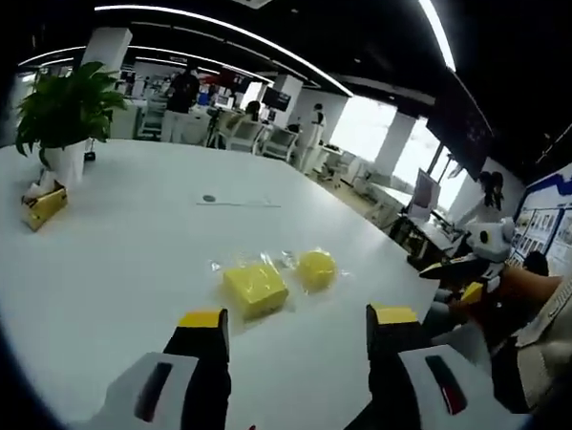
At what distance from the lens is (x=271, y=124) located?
3.325 metres

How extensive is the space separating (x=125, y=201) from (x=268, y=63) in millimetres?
6804

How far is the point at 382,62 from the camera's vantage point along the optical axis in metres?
2.661

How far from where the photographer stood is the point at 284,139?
3.214 m

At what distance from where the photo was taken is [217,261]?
36.5cm

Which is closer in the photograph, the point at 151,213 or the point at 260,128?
the point at 151,213

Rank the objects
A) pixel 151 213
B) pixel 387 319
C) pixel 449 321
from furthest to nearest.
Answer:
pixel 449 321, pixel 151 213, pixel 387 319

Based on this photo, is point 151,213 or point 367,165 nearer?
point 151,213

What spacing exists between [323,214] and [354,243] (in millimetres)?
180

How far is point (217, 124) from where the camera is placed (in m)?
2.944

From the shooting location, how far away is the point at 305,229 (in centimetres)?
60.8

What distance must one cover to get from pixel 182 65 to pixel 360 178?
6.262 meters

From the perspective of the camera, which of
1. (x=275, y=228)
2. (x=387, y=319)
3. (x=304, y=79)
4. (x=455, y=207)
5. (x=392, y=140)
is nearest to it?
(x=387, y=319)

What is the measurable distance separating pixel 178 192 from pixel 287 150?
302.9 cm

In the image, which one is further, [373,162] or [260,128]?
[373,162]

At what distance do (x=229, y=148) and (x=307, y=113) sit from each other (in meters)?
4.634

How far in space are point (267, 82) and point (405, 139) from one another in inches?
202.17

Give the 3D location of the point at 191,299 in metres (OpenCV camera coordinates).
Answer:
(-0.147, 0.129, 0.268)

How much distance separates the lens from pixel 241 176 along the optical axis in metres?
0.811

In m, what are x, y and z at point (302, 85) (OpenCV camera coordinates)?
(0.511, -4.569, 6.071)

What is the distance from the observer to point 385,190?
2257mm

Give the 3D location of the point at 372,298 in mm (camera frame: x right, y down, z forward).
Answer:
(205, 200, 420)

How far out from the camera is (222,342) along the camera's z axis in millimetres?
74
